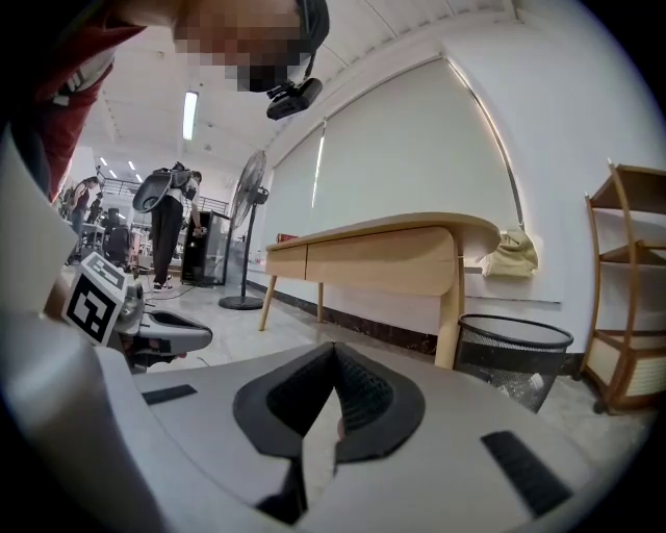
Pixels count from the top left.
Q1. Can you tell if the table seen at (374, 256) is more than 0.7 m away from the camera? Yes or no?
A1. no

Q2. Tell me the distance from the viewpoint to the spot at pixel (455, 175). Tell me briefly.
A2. Close to 0.76 m.

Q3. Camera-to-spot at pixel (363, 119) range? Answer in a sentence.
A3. I'd say 1.35 m.

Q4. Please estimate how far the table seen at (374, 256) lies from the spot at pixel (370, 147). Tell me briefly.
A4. Around 1.45 m.

